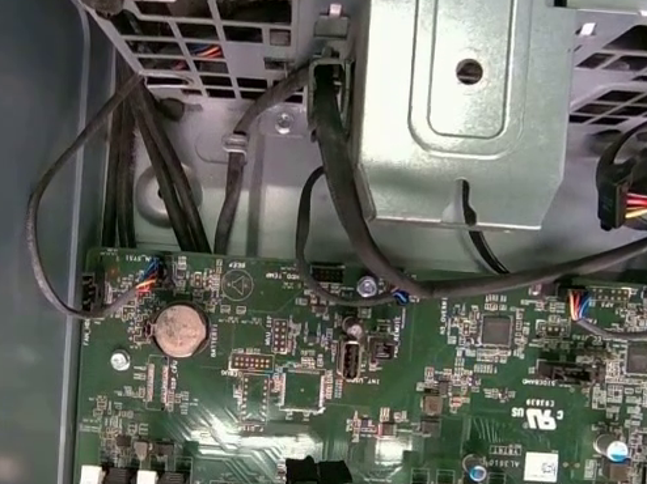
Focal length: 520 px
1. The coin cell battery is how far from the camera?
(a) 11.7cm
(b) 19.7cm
b
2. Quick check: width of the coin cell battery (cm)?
2.2cm
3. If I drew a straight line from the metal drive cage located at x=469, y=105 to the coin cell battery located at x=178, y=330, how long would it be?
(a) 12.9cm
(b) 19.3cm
a
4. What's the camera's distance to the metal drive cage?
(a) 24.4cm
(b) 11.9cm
b
